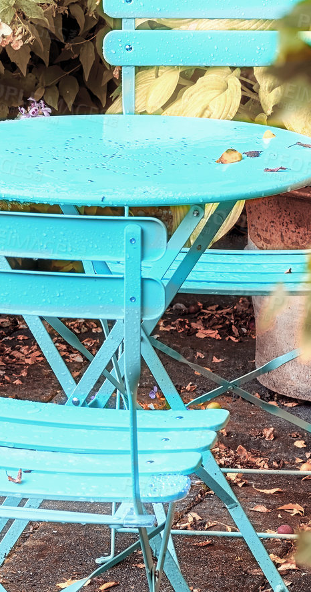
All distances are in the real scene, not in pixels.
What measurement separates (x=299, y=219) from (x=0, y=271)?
2.19 metres

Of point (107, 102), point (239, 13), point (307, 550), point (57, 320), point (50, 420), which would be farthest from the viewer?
point (107, 102)

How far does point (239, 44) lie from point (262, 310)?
3.20 ft

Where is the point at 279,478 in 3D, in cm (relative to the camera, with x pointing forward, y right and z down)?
(363, 34, 50)

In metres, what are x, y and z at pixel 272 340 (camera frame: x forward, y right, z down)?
(4.06, 0.36, 0.14)

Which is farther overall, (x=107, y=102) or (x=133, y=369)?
(x=107, y=102)

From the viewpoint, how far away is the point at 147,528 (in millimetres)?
2421

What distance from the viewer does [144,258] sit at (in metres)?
1.84

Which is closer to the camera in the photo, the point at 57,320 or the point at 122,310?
the point at 122,310

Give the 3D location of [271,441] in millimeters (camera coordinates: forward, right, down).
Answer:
(3842, 336, 422)

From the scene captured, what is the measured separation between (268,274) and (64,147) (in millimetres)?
616

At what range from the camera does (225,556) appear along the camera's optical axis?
3.19 meters

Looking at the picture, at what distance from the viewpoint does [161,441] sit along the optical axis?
7.32 ft

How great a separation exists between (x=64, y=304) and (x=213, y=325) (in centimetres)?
285

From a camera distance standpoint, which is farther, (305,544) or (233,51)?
(233,51)

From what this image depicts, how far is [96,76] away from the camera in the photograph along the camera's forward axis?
4712 mm

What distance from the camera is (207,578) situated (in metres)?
3.08

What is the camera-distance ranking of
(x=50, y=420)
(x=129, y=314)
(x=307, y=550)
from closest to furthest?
1. (x=307, y=550)
2. (x=129, y=314)
3. (x=50, y=420)

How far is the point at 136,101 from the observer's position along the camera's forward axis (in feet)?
13.9

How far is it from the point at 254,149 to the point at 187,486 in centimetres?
89

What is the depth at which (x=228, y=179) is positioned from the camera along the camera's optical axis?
7.94 ft

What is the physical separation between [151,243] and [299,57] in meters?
1.04

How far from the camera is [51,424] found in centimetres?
233
